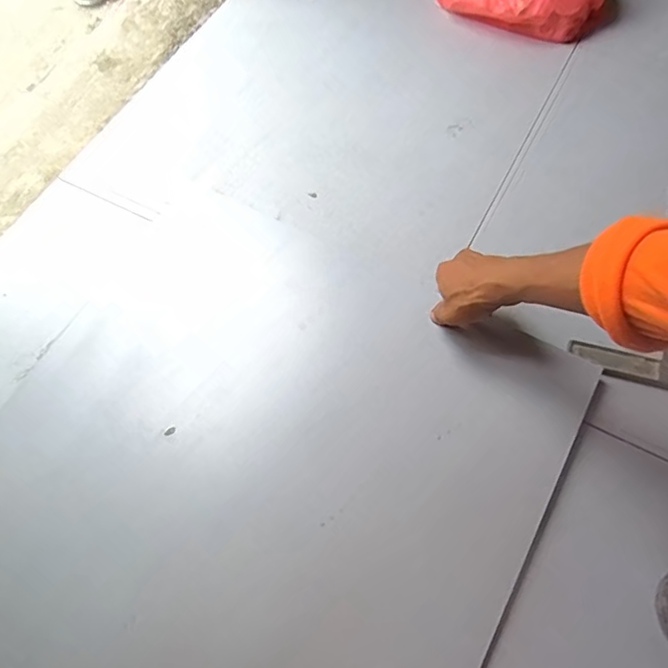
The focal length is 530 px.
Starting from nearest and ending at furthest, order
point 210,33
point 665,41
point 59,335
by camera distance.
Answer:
1. point 59,335
2. point 665,41
3. point 210,33

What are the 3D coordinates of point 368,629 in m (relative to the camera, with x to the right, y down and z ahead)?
(0.034, 0.294, 0.531)

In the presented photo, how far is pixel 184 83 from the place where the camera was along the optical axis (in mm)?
906

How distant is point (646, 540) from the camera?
554mm

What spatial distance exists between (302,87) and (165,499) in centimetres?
66.5

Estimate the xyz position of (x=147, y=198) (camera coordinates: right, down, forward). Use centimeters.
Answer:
(-27.5, -20.1, 78.6)

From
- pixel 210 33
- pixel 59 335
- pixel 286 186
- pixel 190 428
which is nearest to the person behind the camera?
pixel 190 428

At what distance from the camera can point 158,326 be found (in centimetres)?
68.4

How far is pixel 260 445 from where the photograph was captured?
60.2 centimetres

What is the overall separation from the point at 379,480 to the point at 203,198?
46.6cm

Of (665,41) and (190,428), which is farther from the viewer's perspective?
(665,41)

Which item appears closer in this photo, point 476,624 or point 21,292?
point 476,624

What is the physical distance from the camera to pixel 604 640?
53.8 centimetres

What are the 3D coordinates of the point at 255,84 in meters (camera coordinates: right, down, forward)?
(-0.131, -0.415, 0.885)

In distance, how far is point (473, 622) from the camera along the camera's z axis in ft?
1.74

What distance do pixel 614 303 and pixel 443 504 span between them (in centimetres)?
29.3

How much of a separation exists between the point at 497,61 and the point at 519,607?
785 mm

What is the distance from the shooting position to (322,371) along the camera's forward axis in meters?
0.63

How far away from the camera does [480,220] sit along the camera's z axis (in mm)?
740

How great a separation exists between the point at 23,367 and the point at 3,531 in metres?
0.20

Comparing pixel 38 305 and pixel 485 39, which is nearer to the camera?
pixel 38 305

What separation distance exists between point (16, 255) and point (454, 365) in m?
0.63

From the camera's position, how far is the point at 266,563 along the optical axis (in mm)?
552
